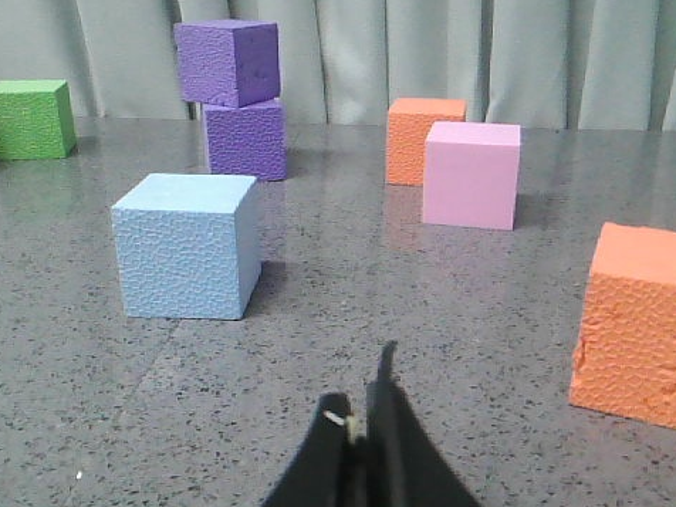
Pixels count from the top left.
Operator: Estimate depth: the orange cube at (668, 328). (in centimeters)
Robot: about 24.6 centimeters
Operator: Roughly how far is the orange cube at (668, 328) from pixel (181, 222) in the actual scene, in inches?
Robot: about 8.4 inches
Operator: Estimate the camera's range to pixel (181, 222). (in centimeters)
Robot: about 33.0 centimeters
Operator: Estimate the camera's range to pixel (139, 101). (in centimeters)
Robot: about 79.1 centimeters
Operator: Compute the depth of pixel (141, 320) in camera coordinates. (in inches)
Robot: about 13.9 inches
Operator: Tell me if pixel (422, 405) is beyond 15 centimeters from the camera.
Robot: yes
